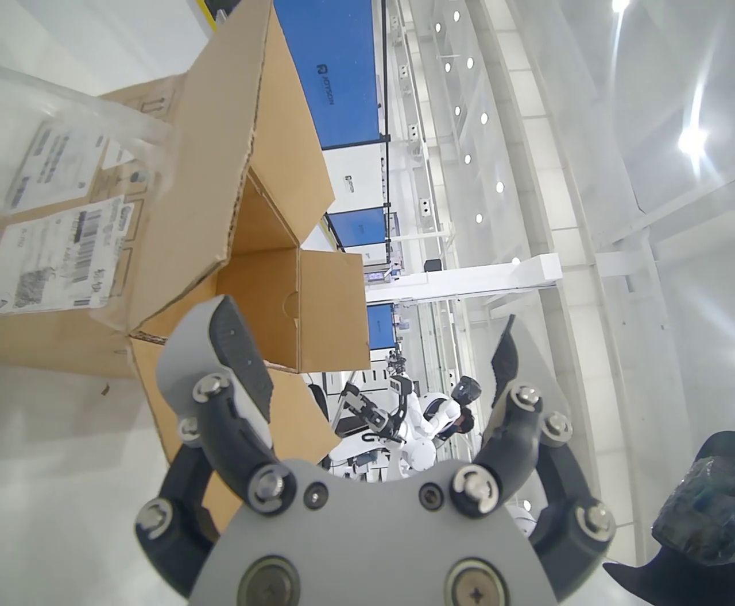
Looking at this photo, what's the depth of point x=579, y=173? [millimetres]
4172 mm
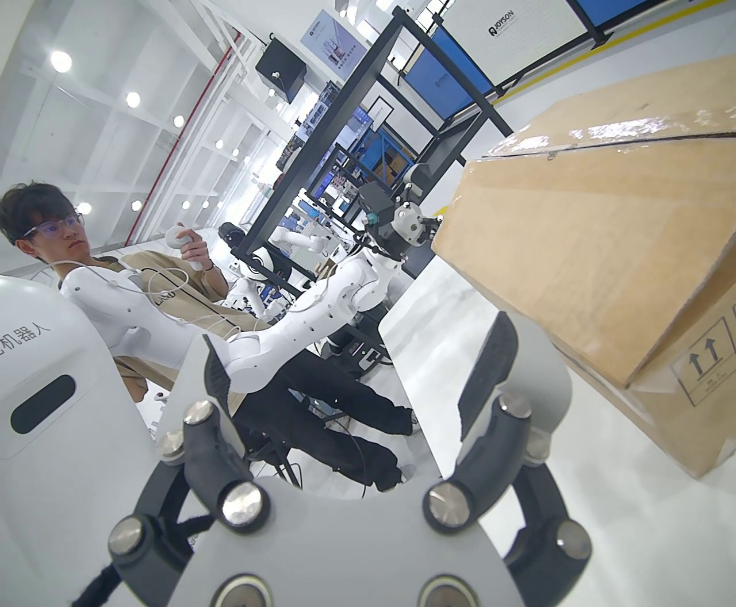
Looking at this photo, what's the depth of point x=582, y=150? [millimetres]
180 mm
